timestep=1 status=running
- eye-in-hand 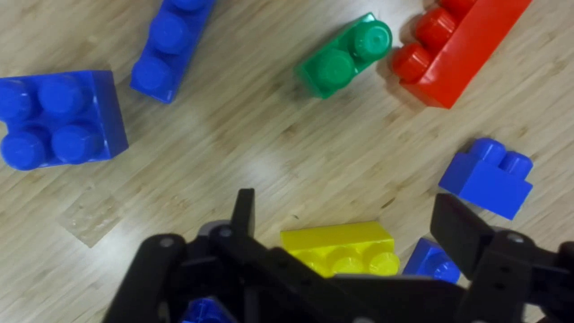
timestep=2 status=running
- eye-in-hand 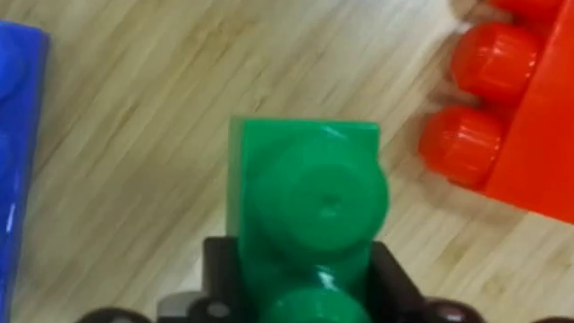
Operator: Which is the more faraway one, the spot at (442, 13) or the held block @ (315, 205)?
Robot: The spot at (442, 13)
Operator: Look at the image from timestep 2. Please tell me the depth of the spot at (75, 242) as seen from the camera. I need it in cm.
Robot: 25.6 cm
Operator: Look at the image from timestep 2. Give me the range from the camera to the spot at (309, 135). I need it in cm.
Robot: 15.0 cm
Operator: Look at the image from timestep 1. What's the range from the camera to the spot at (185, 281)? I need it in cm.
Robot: 11.0 cm
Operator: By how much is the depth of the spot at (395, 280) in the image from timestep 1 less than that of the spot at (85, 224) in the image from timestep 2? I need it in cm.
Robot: 16.1 cm
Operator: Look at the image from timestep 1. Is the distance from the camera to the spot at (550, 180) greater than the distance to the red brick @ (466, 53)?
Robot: Yes
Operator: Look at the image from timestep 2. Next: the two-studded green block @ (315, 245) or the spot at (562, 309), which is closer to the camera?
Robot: The two-studded green block @ (315, 245)
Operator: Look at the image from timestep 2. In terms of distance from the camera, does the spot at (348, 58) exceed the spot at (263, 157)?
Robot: Yes
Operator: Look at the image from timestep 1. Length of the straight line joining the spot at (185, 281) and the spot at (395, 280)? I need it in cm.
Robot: 6.7 cm
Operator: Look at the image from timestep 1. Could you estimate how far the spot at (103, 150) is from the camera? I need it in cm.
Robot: 23.2 cm
